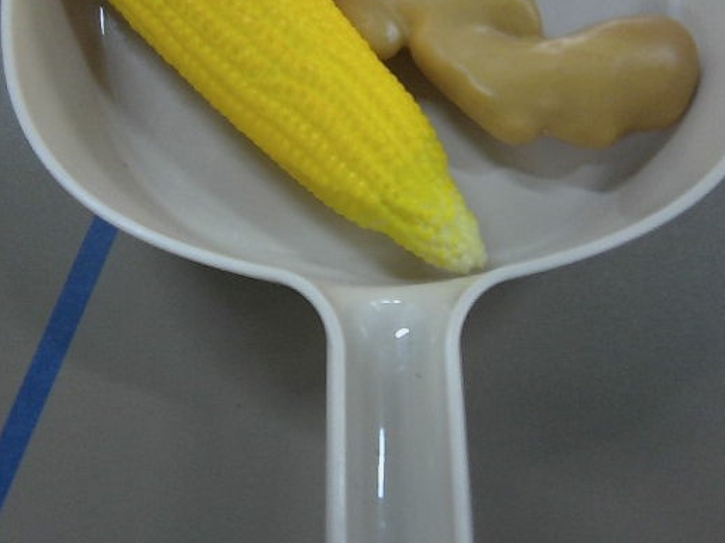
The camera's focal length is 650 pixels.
Work out which of the point at (87, 150) and the point at (329, 293) is closer to the camera.

the point at (329, 293)

Compare the depth of the point at (336, 531) and the point at (641, 82). Which is farther?

the point at (641, 82)

What's the distance to the point at (153, 486) from the camera position?

0.211 metres

Estimate depth: the point at (294, 156).

0.191 metres

Measure the straight-line distance from the point at (641, 82) to the point at (336, 531).

0.152 metres

please estimate depth for the point at (184, 501)

0.210 metres

